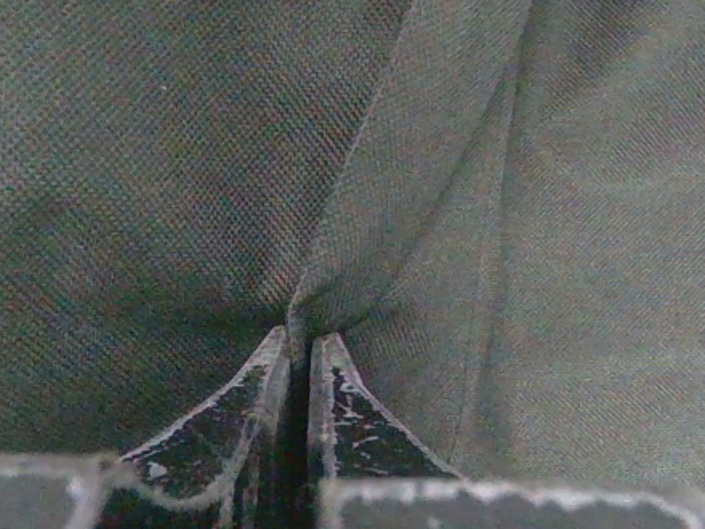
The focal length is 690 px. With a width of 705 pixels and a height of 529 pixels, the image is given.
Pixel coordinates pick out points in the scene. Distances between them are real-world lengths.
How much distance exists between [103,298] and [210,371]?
0.095ft

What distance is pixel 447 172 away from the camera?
0.16 metres

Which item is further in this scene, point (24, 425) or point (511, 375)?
point (511, 375)

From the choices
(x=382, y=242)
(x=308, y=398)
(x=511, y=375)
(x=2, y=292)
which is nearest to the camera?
(x=308, y=398)

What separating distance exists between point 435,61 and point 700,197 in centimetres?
8.4

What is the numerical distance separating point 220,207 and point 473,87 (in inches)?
2.46

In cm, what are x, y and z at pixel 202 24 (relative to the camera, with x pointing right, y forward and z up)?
(-3.2, 14.4, 5.0)

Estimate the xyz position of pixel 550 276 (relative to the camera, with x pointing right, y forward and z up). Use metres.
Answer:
(0.050, 0.175, -0.003)

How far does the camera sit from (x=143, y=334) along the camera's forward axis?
146 mm

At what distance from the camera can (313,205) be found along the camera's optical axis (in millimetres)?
155

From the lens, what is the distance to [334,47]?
15.5 centimetres

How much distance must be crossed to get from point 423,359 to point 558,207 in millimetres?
52

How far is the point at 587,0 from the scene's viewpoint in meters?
0.17

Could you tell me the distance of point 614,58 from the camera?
0.573 ft

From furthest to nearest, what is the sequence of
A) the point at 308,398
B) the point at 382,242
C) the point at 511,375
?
the point at 511,375
the point at 382,242
the point at 308,398

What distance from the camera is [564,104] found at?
0.568ft

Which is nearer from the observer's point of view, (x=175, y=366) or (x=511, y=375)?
(x=175, y=366)

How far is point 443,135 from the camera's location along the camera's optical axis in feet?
0.51

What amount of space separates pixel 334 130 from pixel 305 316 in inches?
1.66

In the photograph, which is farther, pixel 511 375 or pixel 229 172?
pixel 511 375

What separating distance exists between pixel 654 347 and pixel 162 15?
0.476 ft

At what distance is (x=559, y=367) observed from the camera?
0.18m

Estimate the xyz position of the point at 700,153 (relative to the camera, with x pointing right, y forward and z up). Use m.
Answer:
(0.091, 0.182, 0.029)
